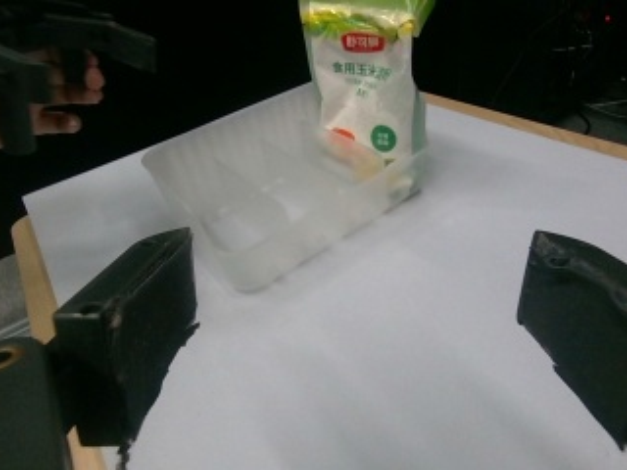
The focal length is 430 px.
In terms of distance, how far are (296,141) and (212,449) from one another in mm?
317

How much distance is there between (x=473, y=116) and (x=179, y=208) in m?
0.41

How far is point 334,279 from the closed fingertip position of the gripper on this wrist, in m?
0.24

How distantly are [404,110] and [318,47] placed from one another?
0.349 feet

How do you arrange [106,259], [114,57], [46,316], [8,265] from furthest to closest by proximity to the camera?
[8,265]
[106,259]
[46,316]
[114,57]

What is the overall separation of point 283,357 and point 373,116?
8.73 inches

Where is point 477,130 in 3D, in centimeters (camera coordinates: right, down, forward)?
(19.4, -12.4, 50.3)

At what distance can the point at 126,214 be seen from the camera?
478mm

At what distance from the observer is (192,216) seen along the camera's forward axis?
30.8cm

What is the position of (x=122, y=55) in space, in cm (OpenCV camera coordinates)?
(-14.4, -13.6, 32.0)

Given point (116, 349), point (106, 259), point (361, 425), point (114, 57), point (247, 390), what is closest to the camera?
point (116, 349)

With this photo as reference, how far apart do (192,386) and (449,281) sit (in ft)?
0.66

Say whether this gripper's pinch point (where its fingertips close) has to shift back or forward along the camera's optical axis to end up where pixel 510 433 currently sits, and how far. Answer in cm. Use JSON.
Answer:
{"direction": "forward", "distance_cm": 11.9}

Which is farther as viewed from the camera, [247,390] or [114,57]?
[114,57]

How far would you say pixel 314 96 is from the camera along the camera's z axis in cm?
45.4

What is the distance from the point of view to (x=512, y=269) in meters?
0.32

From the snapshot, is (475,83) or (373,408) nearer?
(373,408)

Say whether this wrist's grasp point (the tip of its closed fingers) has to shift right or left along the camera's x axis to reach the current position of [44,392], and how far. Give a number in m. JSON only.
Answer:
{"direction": "left", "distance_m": 0.044}

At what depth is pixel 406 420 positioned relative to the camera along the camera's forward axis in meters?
0.25

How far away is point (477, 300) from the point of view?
306 mm

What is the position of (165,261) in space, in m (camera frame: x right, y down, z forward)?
(-0.029, 0.005, 0.082)

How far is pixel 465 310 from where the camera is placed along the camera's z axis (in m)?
0.30

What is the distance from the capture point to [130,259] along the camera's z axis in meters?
0.08

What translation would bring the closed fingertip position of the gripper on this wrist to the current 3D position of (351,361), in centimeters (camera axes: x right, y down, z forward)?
(1.6, 7.8, 17.0)

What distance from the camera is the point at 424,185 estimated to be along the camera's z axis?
1.413 feet

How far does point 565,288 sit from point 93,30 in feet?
1.15

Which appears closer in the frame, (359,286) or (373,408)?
(373,408)
